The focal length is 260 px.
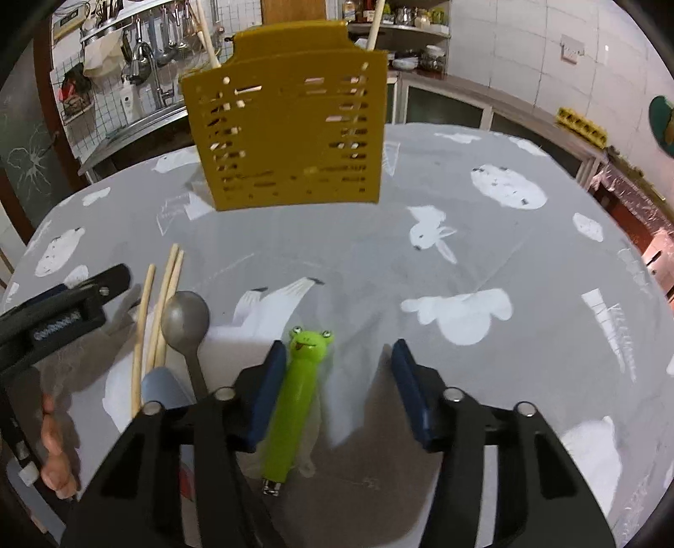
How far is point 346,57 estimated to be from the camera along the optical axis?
0.127 metres

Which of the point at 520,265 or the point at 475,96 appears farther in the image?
the point at 475,96

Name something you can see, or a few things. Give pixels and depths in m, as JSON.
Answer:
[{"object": "grey metal spoon", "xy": [188, 325], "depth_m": 0.136}, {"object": "green frog-headed utensil handle", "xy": [299, 388], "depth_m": 0.113}, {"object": "yellow slotted utensil holder", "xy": [291, 131], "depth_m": 0.170}]

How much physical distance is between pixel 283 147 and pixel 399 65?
4.986 ft

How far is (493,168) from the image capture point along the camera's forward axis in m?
0.269

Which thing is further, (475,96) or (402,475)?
(475,96)

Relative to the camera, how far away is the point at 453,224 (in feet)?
0.652

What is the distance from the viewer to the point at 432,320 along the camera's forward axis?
0.145 metres

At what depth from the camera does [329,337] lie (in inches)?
5.18

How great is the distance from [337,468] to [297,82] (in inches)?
8.97

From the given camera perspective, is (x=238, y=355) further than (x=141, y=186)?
No

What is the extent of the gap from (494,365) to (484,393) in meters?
0.019

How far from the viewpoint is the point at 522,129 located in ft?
2.512

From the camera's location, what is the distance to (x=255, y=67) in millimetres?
128

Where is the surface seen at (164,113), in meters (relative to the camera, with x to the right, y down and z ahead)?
(-0.731, -0.687, 0.743)

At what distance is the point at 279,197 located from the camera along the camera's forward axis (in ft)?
0.706

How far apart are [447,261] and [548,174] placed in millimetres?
317

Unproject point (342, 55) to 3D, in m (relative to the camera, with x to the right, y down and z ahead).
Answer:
(0.003, -0.147, 0.127)
